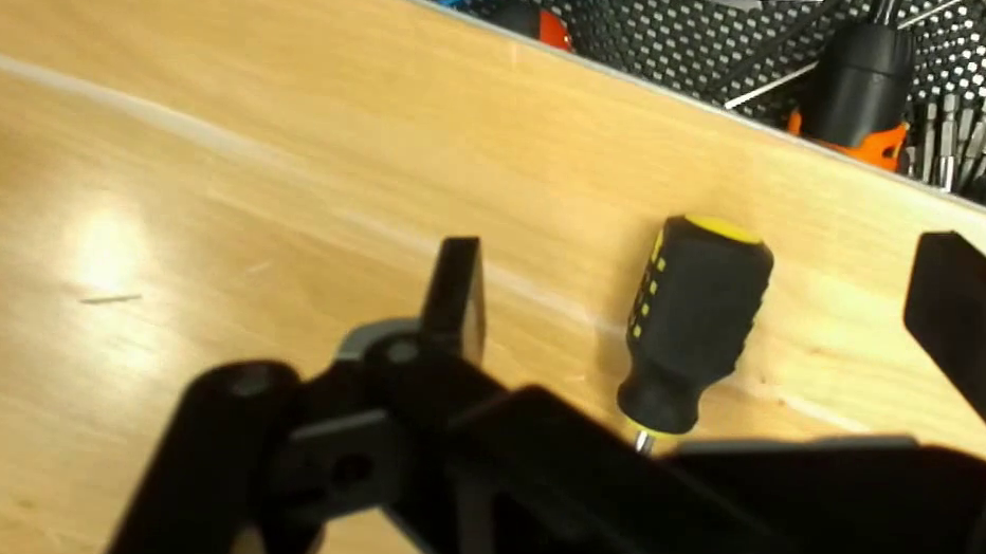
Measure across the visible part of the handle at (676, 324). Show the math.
True size ≈ 3.8 cm
Edge pixels: (632, 308), (742, 349)
Size in pixels = √((742 − 632)² + (349 − 308)²) = 117 px
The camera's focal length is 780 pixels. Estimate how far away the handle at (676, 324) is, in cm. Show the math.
Depth = focal length × true size / size in pixels = 780 × 3.8 / 117 = 25.3 cm
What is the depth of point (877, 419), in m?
0.27
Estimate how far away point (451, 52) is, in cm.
24.8
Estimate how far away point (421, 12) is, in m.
0.25
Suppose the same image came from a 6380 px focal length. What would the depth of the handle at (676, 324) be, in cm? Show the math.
Depth = focal length × true size / size in pixels = 6380 × 3.8 / 117 = 207.2 cm
